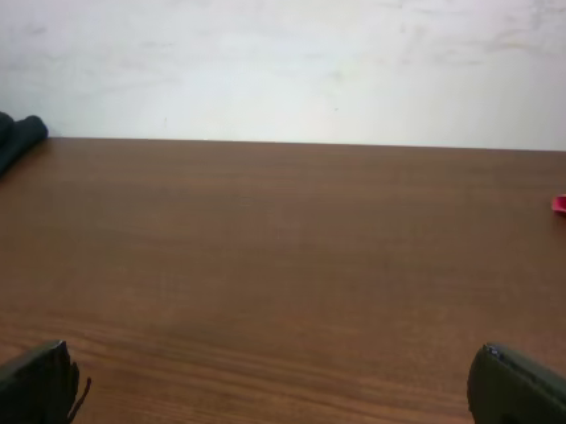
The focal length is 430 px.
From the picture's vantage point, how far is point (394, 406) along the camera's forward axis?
0.272 metres

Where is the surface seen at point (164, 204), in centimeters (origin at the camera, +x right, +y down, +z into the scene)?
(-14.1, -1.0, 50.8)

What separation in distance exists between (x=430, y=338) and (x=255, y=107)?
418mm

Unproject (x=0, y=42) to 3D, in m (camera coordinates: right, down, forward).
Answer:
(-0.441, -0.265, 0.649)

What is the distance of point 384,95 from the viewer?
0.575m

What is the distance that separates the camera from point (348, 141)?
620mm

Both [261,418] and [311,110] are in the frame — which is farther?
[311,110]

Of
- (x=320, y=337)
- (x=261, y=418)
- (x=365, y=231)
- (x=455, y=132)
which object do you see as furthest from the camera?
(x=455, y=132)

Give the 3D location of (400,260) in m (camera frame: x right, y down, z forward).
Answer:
(0.106, 0.044, 0.394)

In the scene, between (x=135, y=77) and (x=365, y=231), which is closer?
(x=365, y=231)

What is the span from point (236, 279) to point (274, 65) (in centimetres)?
32.9

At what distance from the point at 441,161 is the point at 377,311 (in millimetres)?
288

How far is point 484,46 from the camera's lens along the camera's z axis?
51.8 cm

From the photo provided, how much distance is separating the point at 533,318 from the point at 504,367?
0.943ft

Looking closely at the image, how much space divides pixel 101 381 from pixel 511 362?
11.39 inches

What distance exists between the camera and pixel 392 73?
557mm

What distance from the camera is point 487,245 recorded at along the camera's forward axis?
1.332ft

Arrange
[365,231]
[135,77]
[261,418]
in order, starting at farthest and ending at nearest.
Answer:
1. [135,77]
2. [365,231]
3. [261,418]

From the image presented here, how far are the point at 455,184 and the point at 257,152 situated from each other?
268 millimetres

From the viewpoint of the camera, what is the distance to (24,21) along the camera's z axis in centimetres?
62.2

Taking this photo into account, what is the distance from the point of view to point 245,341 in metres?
0.323

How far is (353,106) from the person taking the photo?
59.1 cm
